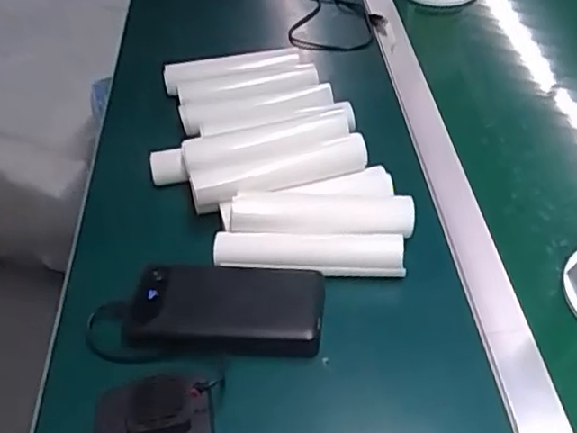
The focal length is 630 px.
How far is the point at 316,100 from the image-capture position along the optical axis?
66.7cm

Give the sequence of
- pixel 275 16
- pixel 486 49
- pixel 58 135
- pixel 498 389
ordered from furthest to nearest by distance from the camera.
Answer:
pixel 58 135 → pixel 275 16 → pixel 486 49 → pixel 498 389

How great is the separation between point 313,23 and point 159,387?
0.554 meters

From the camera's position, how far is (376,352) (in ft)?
1.653

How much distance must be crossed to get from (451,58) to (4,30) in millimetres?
857

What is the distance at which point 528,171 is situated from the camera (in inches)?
25.14

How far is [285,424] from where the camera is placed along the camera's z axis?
46.3 cm

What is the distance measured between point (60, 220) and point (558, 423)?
874mm

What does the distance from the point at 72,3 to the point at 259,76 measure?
0.742 m

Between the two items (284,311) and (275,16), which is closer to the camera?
(284,311)

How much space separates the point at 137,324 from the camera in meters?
0.504

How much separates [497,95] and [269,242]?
381 mm

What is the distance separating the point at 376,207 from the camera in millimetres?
566

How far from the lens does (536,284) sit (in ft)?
1.753

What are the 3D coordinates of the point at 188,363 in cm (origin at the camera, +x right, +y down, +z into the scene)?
(-7.6, 11.2, 48.8)

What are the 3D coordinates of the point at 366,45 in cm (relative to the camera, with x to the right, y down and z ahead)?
(10.1, -22.1, 80.8)

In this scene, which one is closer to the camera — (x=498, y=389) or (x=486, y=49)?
(x=498, y=389)

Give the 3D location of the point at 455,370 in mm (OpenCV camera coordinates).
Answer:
(128, 118, 479)

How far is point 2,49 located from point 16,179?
0.303m

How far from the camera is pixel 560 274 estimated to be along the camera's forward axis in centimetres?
53.5

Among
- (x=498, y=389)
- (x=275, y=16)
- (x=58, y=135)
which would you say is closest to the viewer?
(x=498, y=389)

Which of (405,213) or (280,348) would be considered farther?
(405,213)

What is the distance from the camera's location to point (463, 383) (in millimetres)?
470
